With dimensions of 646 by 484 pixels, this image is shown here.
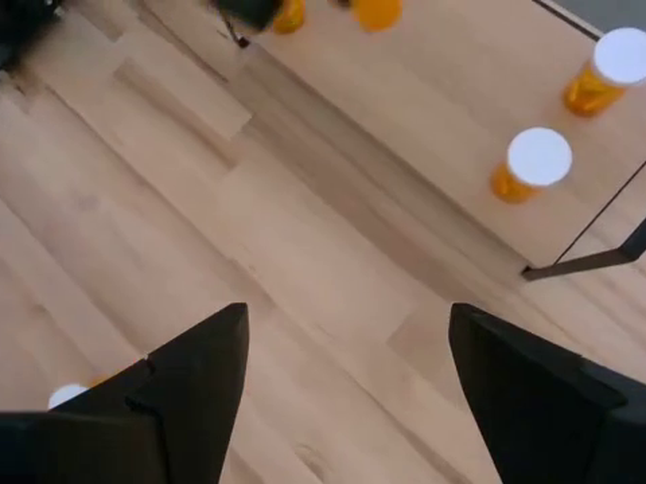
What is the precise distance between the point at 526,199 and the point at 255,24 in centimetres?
26.7

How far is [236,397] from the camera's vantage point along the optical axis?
3.73 inches

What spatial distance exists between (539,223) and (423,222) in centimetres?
10.5

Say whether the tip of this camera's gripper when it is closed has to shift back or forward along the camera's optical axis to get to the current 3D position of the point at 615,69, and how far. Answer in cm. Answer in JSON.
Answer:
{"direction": "forward", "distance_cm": 22.2}

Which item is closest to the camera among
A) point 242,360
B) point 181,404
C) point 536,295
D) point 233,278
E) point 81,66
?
point 181,404

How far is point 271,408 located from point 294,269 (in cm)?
13.9

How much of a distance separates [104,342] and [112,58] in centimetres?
33.7

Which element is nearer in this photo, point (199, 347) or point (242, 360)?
point (199, 347)

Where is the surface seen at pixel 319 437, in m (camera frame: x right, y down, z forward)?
(-0.003, 0.189, 0.421)

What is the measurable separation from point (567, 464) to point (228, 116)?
0.48 metres

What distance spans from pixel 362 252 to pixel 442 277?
0.08 meters

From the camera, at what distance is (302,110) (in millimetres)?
480

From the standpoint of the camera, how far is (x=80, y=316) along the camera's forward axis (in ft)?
1.56

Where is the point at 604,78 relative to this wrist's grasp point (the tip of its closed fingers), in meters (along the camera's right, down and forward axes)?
(0.205, -0.143, 0.225)

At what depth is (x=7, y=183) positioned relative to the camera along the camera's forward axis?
0.52m

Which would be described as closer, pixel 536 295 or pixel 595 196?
pixel 595 196

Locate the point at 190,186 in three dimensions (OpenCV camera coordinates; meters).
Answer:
(-0.147, -0.062, 0.483)

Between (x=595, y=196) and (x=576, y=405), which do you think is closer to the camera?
(x=576, y=405)

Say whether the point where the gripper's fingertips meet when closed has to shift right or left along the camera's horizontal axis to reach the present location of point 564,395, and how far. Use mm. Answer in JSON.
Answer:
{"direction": "right", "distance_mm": 29}

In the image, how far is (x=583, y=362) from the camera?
2.91 inches

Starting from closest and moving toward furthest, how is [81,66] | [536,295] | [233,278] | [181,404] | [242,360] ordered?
[181,404]
[242,360]
[536,295]
[233,278]
[81,66]

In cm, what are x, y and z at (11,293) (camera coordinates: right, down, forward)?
(-35.8, 6.0, 49.2)

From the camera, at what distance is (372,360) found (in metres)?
0.43

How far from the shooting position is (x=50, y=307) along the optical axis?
482 mm

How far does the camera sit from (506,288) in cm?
42.1

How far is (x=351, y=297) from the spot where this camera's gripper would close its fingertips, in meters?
0.33

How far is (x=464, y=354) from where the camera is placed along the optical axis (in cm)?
10.0
